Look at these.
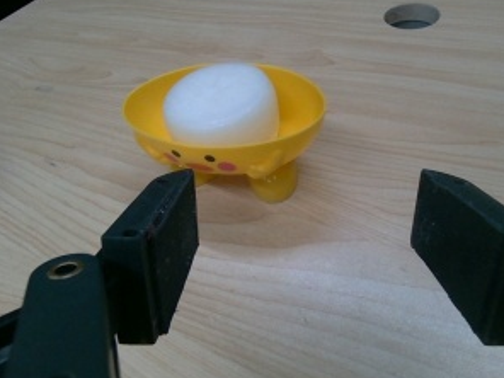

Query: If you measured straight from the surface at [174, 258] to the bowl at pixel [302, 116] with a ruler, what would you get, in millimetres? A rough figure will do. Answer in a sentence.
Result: The actual distance between the surface at [174, 258] and the bowl at pixel [302, 116] is close to 150 mm.
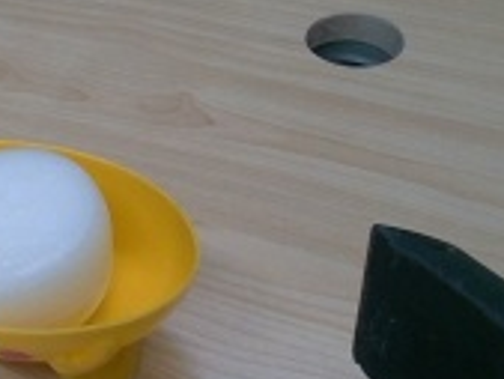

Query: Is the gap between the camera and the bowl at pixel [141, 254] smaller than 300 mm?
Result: Yes
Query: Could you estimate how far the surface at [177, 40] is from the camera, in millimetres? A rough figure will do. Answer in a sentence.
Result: From where the picture was taken, the surface at [177, 40] is about 368 mm away.
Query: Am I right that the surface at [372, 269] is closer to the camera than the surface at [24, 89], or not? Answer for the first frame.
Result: Yes
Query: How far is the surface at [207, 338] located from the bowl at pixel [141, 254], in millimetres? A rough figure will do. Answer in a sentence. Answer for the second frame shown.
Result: The actual distance between the surface at [207, 338] and the bowl at pixel [141, 254] is close to 45 mm.
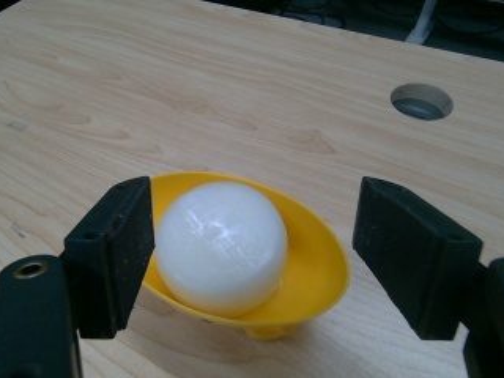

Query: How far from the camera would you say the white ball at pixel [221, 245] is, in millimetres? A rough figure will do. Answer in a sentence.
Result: The white ball at pixel [221, 245] lies at roughly 156 mm from the camera.
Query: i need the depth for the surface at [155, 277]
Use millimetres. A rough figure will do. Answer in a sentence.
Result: Along the camera's viewing axis, the surface at [155, 277] is 164 mm out.
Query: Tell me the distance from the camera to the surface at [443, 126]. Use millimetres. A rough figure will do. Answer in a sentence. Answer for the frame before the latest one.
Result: Relative to the camera, the surface at [443, 126] sits at a depth of 325 mm.
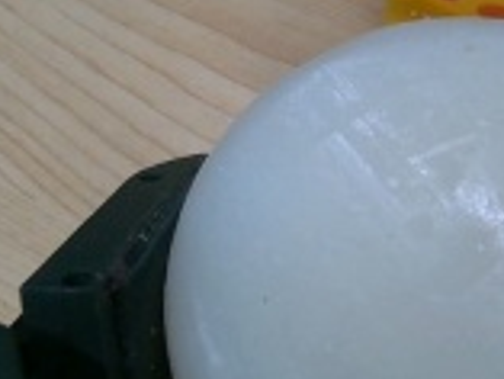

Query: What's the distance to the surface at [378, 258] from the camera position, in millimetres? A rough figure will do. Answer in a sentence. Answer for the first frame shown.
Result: The surface at [378, 258] sits 192 mm from the camera.
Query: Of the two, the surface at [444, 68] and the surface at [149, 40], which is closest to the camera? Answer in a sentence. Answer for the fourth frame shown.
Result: Measured from the camera, the closer of the surface at [444, 68] and the surface at [149, 40] is the surface at [444, 68].
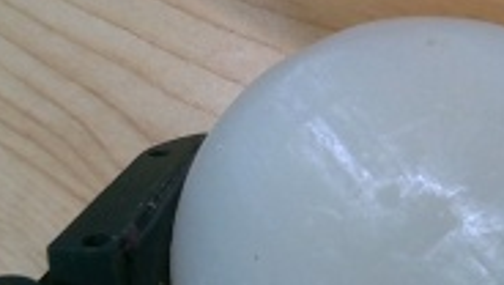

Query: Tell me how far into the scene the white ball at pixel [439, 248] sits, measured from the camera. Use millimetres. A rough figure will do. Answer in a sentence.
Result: The z-distance from the camera to the white ball at pixel [439, 248] is 60 mm.
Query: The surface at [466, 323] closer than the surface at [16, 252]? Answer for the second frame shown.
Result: Yes
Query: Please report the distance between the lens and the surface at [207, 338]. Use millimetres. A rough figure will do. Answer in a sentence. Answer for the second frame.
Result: The estimated depth of the surface at [207, 338] from the camera is 235 mm.
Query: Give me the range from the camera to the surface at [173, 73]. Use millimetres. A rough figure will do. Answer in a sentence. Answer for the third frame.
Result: The estimated depth of the surface at [173, 73] from the camera is 348 mm.
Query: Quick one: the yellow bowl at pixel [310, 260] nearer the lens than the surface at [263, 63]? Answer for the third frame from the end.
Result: Yes
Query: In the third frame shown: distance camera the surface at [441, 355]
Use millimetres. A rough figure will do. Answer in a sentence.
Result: The z-distance from the camera to the surface at [441, 355] is 187 mm.
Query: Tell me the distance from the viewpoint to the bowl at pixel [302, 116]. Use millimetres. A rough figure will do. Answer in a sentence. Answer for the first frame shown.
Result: The camera is separated from the bowl at pixel [302, 116] by 216 mm.
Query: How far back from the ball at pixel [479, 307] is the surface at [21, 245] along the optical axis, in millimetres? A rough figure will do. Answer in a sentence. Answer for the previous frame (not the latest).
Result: With the ball at pixel [479, 307] set to zero depth, the surface at [21, 245] sits at 120 mm.
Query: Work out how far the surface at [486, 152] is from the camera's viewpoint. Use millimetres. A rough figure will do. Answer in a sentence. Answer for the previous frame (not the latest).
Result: The surface at [486, 152] is at a depth of 65 mm.
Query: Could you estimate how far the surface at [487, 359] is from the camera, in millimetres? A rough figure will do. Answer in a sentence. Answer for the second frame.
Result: The surface at [487, 359] is at a depth of 81 mm.
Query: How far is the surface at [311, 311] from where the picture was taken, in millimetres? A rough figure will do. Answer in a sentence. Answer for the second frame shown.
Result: The estimated depth of the surface at [311, 311] from the camera is 247 mm.
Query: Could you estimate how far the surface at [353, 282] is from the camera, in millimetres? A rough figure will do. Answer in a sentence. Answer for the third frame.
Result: The distance from the camera to the surface at [353, 282] is 212 mm.
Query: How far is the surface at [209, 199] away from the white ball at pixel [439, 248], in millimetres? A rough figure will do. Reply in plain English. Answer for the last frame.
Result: Straight-line distance, the surface at [209, 199] to the white ball at pixel [439, 248]: 28 mm.
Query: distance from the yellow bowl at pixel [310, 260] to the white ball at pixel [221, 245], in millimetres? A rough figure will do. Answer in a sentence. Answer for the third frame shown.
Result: The yellow bowl at pixel [310, 260] and the white ball at pixel [221, 245] are 51 mm apart.
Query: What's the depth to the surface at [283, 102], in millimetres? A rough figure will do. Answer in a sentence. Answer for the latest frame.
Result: The distance between the lens and the surface at [283, 102] is 74 mm.
